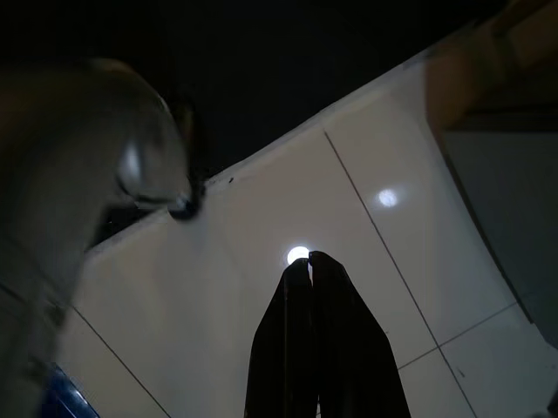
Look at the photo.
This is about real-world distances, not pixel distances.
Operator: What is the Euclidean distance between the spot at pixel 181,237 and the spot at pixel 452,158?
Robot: Straight line: 20.5 inches.
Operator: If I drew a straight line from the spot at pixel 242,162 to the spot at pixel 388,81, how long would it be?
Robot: About 11.8 inches.
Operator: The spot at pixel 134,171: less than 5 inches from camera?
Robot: no
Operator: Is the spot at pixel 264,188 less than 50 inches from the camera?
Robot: yes
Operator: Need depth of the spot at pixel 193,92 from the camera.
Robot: Depth: 23.8 inches.
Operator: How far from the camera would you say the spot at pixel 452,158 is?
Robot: 25.1 inches or so.
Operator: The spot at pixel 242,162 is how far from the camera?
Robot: It's 25.3 inches away.
